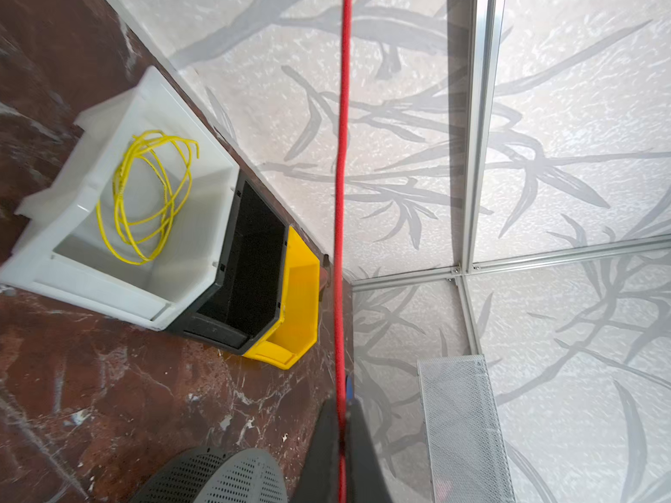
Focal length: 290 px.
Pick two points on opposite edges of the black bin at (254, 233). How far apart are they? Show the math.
True size ≈ 18.4 cm
Edges: (212, 345), (274, 211)
Apparent size = sqrt((274 - 212)^2 + (345 - 211)^2) = 148 px
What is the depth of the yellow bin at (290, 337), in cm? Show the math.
True size ≈ 18.5 cm
Edges: (273, 365), (313, 254)
Apparent size = sqrt((313 - 273)^2 + (365 - 254)^2) = 118 px
Depth = focal length * true size / apparent size = 290 * 18.5 / 118 = 45.5 cm
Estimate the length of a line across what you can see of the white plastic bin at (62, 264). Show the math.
True size ≈ 18.8 cm
Edges: (90, 308), (175, 91)
Apparent size = sqrt((175 - 90)^2 + (308 - 91)^2) = 233 px
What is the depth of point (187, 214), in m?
0.323
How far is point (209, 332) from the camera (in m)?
0.314
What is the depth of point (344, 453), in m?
0.083
